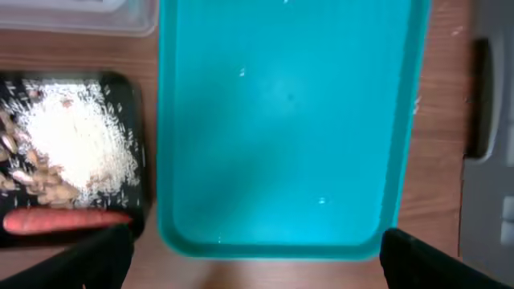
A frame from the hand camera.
Prompt: How far off is the carrot from the hand's fingertips?
Response: The fingertips are 300 mm from the carrot.

